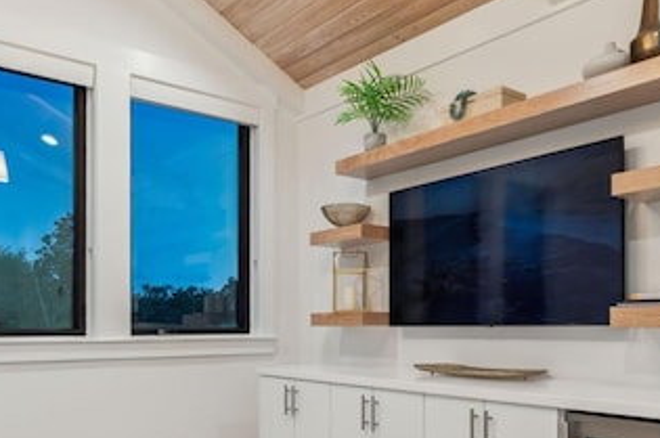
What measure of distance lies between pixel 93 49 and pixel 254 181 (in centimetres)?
123

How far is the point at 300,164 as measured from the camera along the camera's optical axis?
4.40 metres

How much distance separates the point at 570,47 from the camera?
2.91 meters

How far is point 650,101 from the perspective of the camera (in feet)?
8.39

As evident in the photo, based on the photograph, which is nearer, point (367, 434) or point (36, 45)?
point (367, 434)

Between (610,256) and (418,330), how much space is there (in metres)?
1.19

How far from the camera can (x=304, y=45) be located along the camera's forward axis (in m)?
4.04

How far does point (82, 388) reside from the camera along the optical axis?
331 cm

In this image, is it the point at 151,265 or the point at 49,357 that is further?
the point at 151,265

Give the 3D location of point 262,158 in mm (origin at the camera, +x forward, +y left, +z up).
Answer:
(4260, 437, 375)

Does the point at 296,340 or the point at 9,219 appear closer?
the point at 9,219

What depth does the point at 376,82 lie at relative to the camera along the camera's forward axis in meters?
3.55

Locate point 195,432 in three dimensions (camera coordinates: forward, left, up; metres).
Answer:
(3.67, 0.79, -1.27)

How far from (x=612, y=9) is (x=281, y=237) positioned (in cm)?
231

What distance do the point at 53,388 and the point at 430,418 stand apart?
77.7 inches

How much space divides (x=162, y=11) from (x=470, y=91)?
1.89m

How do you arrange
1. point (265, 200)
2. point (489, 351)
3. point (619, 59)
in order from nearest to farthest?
point (619, 59) < point (489, 351) < point (265, 200)

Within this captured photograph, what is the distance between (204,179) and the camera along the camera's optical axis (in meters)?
4.16

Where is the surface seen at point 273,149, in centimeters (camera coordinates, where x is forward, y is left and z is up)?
(430, 37, 43)

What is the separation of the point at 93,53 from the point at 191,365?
181 centimetres

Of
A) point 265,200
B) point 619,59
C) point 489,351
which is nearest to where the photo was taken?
point 619,59

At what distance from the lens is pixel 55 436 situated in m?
3.17

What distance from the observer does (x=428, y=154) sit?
128 inches
